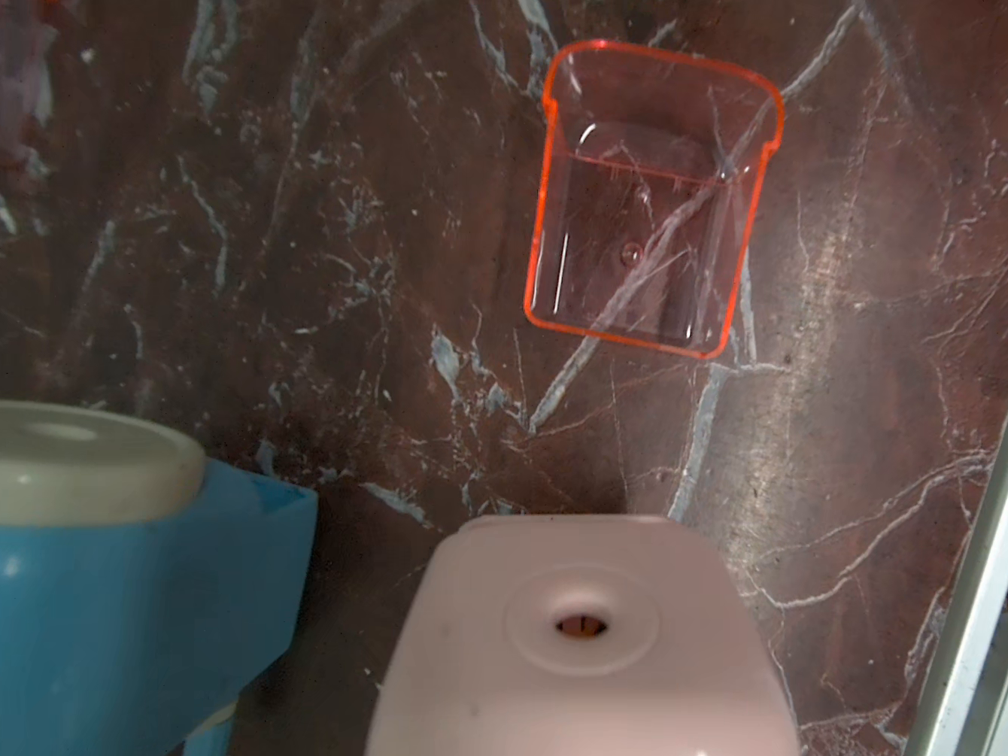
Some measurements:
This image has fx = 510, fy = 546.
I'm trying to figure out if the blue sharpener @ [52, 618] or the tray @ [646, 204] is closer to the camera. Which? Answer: blue sharpener
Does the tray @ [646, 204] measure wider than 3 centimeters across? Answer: Yes.
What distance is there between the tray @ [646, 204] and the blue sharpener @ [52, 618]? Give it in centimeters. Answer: 15.7
